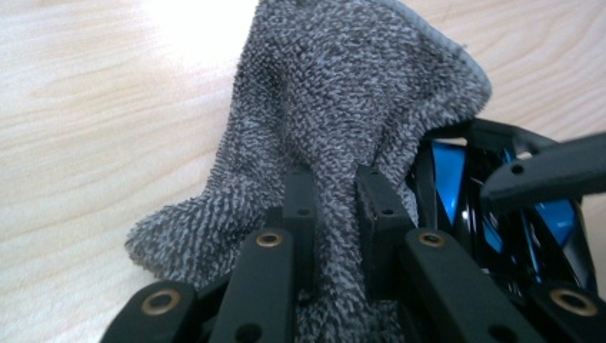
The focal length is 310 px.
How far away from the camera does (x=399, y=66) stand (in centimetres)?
9.6

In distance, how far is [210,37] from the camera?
16.6 cm

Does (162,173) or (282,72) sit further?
(162,173)

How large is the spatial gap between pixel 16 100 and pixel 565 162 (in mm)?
198

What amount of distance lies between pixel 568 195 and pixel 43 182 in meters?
0.17

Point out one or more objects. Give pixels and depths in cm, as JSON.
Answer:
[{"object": "grey towel", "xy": [358, 93], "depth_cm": 9.2}]

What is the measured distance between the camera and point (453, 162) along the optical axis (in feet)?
0.34

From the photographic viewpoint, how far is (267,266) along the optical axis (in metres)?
0.06

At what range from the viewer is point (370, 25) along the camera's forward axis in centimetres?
9.5

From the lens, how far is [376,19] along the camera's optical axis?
0.10 meters

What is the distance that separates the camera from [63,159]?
0.393 ft

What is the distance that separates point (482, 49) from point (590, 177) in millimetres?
158

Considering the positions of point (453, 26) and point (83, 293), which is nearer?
point (83, 293)

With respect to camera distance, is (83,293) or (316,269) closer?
(316,269)

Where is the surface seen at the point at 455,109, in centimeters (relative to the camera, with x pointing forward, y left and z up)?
(9.6, -4.7, 1.9)

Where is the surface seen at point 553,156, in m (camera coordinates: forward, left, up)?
(0.085, -0.069, 0.004)

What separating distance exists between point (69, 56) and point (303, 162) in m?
0.13

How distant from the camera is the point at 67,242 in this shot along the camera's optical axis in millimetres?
106
